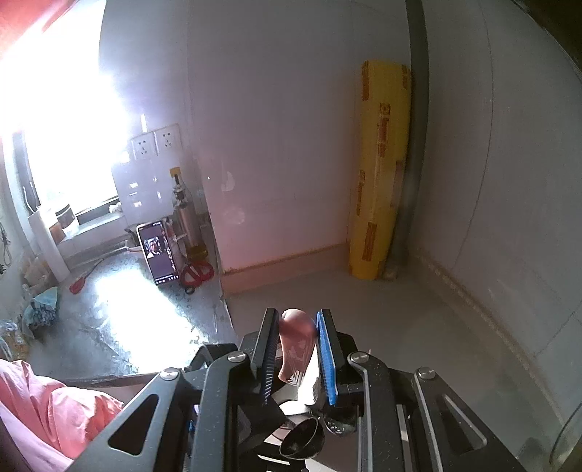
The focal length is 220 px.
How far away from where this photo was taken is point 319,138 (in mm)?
363

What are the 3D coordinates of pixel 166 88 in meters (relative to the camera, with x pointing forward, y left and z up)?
(0.435, 0.372, 0.474)

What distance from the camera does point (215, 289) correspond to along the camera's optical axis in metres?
0.478

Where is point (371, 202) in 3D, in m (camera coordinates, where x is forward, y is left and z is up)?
(0.387, -0.140, 0.092)

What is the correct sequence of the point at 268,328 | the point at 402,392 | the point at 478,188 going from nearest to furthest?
the point at 402,392, the point at 268,328, the point at 478,188

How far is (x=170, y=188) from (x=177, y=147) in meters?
0.137

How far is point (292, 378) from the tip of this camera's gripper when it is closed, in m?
0.046

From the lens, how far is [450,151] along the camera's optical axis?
335 millimetres

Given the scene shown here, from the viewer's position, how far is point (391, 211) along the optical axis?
387mm

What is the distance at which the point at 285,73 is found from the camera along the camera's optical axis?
273 mm

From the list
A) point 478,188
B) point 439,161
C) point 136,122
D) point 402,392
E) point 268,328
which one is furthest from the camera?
point 136,122

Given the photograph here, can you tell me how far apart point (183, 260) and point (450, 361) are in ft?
2.140

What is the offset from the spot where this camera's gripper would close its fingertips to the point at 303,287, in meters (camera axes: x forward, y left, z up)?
(0.354, -0.017, -0.039)

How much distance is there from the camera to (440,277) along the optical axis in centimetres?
44.2

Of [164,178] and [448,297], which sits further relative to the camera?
[164,178]

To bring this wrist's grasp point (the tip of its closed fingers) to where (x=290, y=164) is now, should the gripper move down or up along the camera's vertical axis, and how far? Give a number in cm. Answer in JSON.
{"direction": "up", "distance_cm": 19.3}

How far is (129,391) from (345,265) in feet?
1.830

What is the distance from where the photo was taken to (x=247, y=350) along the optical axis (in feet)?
0.281

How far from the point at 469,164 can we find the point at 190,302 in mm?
645

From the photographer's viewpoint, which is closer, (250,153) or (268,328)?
(268,328)

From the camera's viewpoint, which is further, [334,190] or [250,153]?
[334,190]

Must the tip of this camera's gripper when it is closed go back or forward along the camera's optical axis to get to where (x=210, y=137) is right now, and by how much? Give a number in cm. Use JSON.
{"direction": "forward", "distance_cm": 17.2}

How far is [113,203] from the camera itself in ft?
2.017

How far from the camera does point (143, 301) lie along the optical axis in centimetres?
44.4

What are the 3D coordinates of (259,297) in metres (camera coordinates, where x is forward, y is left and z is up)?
(0.460, 0.073, -0.095)

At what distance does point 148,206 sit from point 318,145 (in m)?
0.595

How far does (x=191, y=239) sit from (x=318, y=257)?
0.328 m
